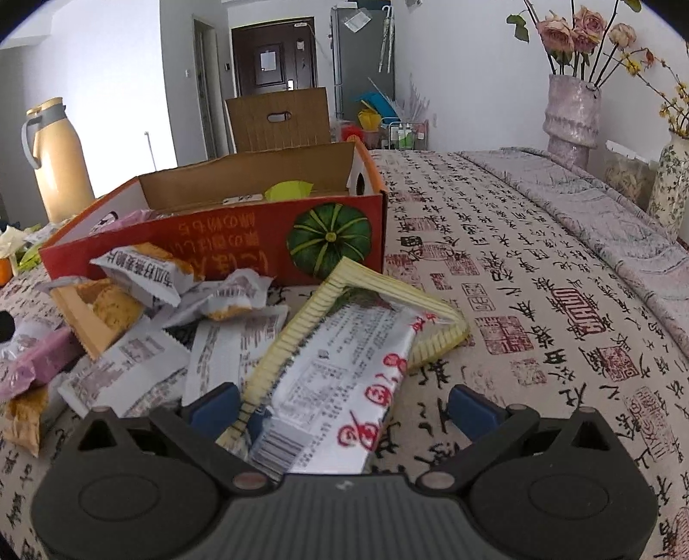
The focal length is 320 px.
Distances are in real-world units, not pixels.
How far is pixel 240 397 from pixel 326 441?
45 mm

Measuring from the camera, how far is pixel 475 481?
0.06 m

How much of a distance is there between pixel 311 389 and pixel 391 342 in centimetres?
4.3

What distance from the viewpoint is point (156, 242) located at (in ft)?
0.67

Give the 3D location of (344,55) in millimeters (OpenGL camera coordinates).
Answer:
(-16, 2314, -2218)

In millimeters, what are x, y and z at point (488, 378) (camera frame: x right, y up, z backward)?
(80, -38, -166)

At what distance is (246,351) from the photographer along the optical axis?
165 millimetres

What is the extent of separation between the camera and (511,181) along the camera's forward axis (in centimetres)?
44.2

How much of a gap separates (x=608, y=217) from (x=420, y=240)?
13.31 inches

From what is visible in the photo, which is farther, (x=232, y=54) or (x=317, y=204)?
(x=232, y=54)

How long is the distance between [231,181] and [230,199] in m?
0.03

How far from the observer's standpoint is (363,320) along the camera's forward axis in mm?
167

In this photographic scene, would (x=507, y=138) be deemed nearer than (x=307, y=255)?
No

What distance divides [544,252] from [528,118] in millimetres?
850

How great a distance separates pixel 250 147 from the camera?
105.4 centimetres

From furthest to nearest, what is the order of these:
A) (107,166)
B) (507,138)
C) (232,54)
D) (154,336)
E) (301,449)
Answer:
(232,54) → (107,166) → (507,138) → (154,336) → (301,449)

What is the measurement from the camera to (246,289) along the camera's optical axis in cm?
18.2

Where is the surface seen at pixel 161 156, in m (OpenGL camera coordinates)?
(-1.618, 1.364, -2.237)

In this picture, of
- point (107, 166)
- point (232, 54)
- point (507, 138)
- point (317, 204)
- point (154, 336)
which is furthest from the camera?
point (232, 54)

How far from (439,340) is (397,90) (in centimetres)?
298.4

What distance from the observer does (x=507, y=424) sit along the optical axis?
75 mm

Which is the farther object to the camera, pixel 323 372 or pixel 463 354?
pixel 463 354

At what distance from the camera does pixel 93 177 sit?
219.5 cm
